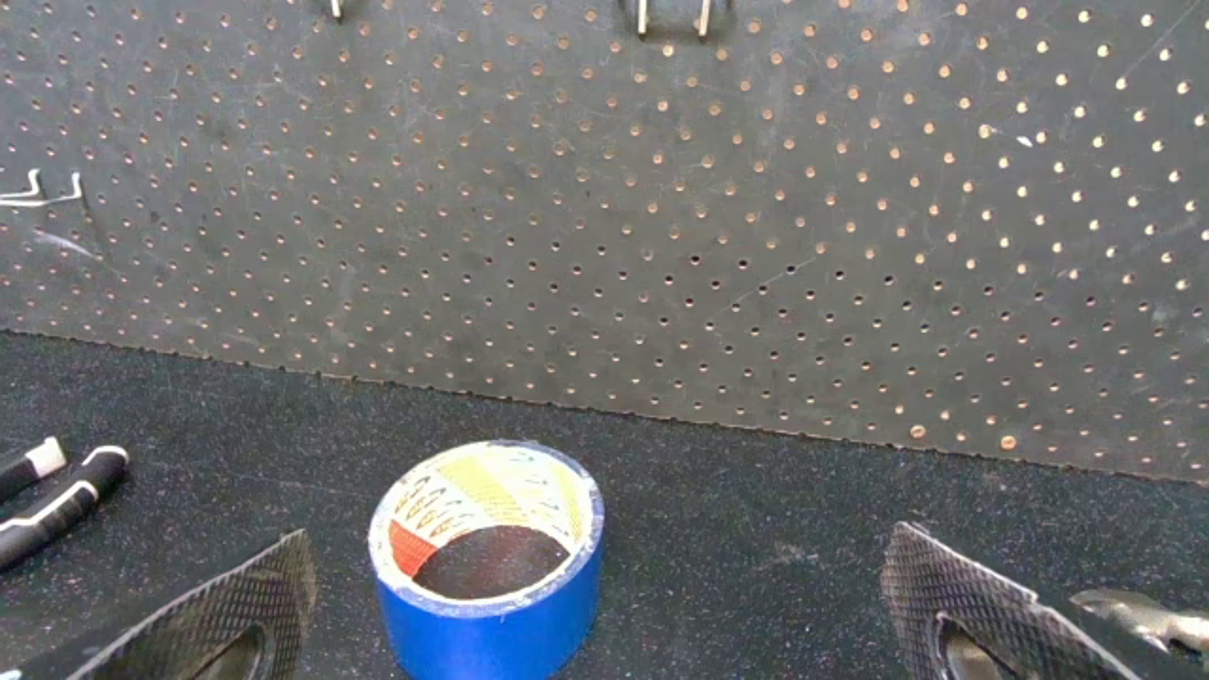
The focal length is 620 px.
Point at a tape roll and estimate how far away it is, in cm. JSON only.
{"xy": [488, 518], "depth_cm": 29.9}
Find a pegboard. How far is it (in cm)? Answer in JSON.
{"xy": [824, 223], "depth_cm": 31.6}
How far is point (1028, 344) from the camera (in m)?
0.327
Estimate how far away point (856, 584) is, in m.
0.282
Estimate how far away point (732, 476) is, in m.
0.340
